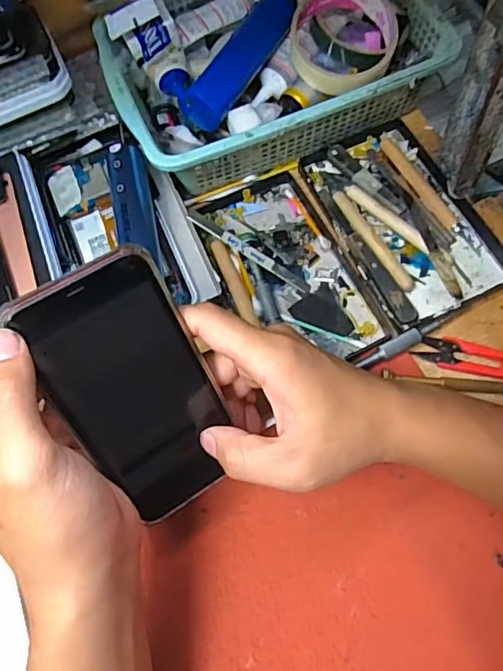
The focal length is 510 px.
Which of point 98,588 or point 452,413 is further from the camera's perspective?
point 452,413

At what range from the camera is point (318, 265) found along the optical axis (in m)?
0.41

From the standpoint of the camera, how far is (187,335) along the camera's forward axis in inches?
10.75

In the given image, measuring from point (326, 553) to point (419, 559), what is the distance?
0.189 ft

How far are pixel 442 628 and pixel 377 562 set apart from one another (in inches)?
1.97

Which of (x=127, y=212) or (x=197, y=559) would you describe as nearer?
(x=197, y=559)

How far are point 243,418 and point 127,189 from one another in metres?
0.19

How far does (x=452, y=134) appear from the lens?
37.6 centimetres

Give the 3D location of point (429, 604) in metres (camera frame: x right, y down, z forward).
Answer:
(0.108, 0.163, 0.316)

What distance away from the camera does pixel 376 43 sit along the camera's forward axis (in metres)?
0.42

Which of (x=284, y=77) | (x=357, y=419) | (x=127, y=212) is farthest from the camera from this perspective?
(x=284, y=77)

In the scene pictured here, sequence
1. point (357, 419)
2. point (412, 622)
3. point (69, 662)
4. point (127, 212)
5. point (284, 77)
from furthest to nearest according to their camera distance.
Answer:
1. point (284, 77)
2. point (127, 212)
3. point (412, 622)
4. point (357, 419)
5. point (69, 662)

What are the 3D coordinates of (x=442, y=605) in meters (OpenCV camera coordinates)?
(0.116, 0.163, 0.315)

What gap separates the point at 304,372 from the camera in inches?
10.63

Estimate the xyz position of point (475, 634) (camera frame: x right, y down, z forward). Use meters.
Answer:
(0.133, 0.177, 0.308)

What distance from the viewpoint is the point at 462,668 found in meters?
0.30

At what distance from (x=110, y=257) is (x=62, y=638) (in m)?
0.17

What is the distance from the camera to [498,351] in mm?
367

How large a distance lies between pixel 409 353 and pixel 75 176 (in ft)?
1.00

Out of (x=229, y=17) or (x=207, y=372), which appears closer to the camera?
(x=207, y=372)

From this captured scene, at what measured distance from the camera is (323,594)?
0.32m

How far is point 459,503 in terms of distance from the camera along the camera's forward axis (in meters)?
0.33

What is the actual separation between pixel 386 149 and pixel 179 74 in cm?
18.6
